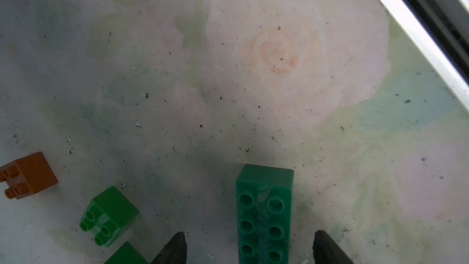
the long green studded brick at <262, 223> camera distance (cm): 11
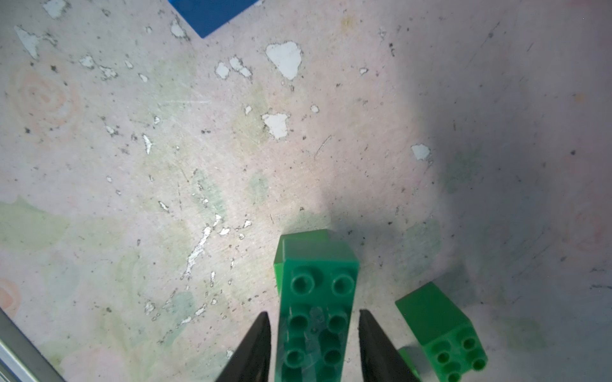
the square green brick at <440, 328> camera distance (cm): 13
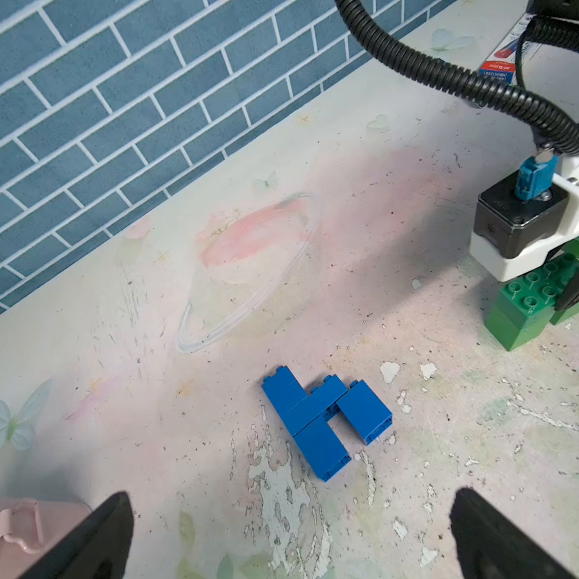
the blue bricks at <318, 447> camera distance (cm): 28
